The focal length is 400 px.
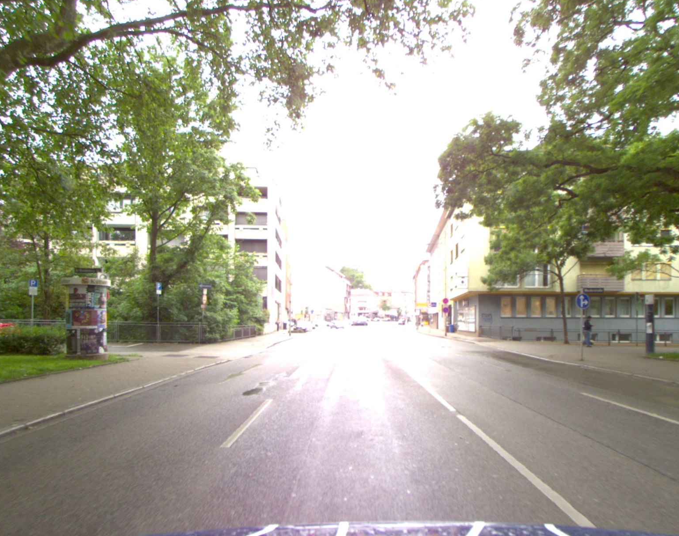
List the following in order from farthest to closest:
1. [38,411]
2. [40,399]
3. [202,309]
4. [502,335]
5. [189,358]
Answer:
[502,335] > [202,309] > [189,358] > [40,399] > [38,411]

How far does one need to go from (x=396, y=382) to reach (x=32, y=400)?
8.04m

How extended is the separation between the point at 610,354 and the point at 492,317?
14.9 meters

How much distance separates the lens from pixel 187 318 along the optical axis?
77.2 ft

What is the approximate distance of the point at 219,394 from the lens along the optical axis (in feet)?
29.3

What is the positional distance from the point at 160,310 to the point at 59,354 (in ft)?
26.2

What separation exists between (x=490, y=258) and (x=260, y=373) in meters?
20.9

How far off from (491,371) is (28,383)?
1289 centimetres

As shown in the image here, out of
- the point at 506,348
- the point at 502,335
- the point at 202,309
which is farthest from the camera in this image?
the point at 502,335

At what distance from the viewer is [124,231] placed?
4294cm

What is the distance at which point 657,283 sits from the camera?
109 feet

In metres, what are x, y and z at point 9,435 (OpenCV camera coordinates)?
(-4.81, 2.45, 5.65)

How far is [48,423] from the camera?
6.41 metres

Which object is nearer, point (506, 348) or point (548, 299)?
point (506, 348)

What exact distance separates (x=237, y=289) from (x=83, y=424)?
2502 cm

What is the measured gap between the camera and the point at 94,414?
722cm

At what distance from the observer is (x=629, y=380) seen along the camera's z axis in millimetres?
11130

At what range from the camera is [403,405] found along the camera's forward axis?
7.37 meters

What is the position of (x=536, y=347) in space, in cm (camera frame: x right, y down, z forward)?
(1122, 457, 2221)

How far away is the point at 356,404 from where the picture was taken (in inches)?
299

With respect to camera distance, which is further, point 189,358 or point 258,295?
point 258,295

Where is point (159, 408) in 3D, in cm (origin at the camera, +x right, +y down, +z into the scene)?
(-352, 276, 759)

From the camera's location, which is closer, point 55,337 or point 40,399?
point 40,399
